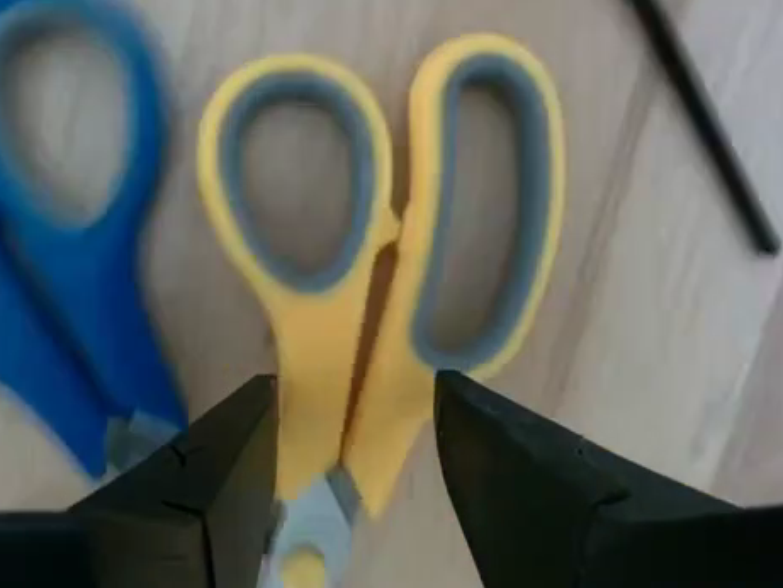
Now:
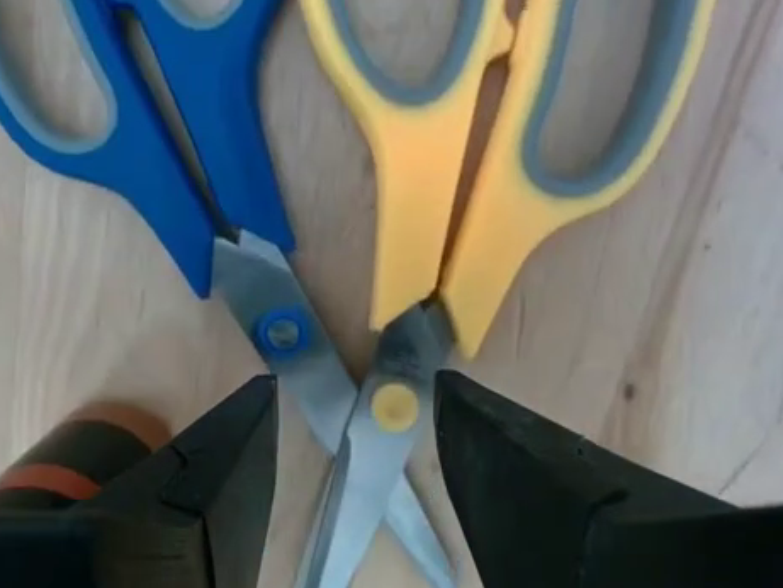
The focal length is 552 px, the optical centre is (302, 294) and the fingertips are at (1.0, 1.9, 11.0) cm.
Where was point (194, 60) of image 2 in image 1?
[75, 260]
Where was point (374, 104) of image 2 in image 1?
[272, 289]
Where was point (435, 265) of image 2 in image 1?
[337, 438]
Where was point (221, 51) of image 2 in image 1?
[99, 247]
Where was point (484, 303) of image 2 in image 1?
[384, 468]
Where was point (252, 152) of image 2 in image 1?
[143, 340]
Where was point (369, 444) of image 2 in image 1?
out of view
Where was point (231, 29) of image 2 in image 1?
[108, 225]
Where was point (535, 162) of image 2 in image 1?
[426, 337]
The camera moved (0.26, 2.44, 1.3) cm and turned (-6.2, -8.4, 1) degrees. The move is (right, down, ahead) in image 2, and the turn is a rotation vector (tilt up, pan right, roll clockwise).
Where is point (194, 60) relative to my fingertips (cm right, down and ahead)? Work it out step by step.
In image 1: (75, 260)
Lens distortion: small
Corrected for the turn = (75, 260) rotated by (6.2, 8.4, -1) degrees = (162, 206)
Shift in y = 206 - 60 = 146 px
Pixels from centre = 206 - 294 = -88 px
Depth = (focal length * move down - pixels from centre * move ahead) / shift = (552 * 2.44 - (-88) * 1.3) / 146 = (1346.88 - (-114.4)) / 146 = 1461.28 / 146 = 10.0 cm
Right of the camera = (x - centre x) * depth / focal length = (194 - 302) * 10.0 / 552 = -2.0 cm
Down from the camera = (y - centre y) * depth / focal length = (60 - 294) * 10.0 / 552 = -4.2 cm
From the fingertips = (right, down, depth) - fingertips = (-2.0, -4.2, 10.0) - (1.0, 1.9, 11.0) = (-3.0, -6.1, -1.0) cm
Is that point where the fingertips would close? no
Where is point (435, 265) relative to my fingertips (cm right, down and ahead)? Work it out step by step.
In image 1: (337, 438)
Lens distortion: small
Corrected for the turn = (337, 438) rotated by (6.2, 8.4, -1) degrees = (420, 377)
Shift in y = 377 - 265 = 112 px
Pixels from centre = 377 - 294 = 83 px
Depth = (focal length * move down - pixels from centre * move ahead) / shift = (552 * 2.44 - 83 * 1.3) / 112 = (1346.88 - 107.9) / 112 = 1238.98 / 112 = 11.1 cm
Right of the camera = (x - centre x) * depth / focal length = (435 - 302) * 11.1 / 552 = 2.7 cm
Down from the camera = (y - centre y) * depth / focal length = (265 - 294) * 11.1 / 552 = -0.6 cm
From the fingertips = (right, down, depth) - fingertips = (2.7, -0.6, 11.1) - (1.0, 1.9, 11.0) = (1.7, -2.5, 0.1) cm
Is that point where the fingertips would close? no
